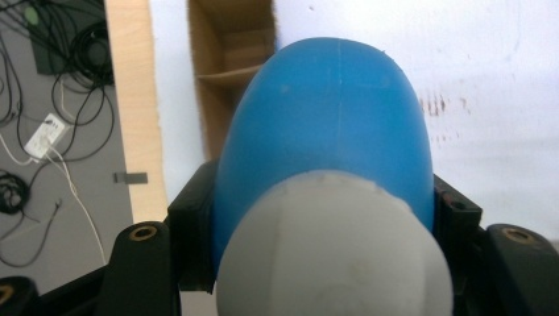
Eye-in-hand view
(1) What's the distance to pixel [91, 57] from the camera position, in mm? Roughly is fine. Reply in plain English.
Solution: The camera is 1162 millimetres from pixel [91, 57].
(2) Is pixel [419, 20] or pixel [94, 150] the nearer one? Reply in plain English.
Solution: It's pixel [419, 20].
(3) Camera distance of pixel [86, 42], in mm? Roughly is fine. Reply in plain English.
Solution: It's roughly 1153 millimetres from the lens.
